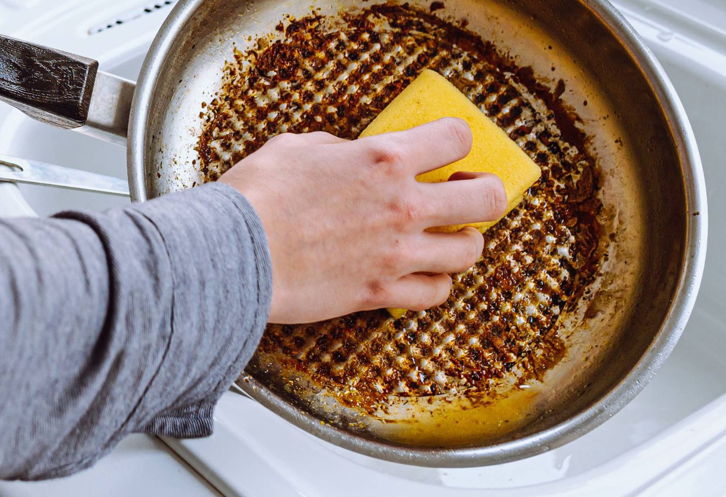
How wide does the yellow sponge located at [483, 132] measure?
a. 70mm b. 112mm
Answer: a.
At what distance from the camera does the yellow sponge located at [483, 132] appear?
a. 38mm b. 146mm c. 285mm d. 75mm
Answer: c.
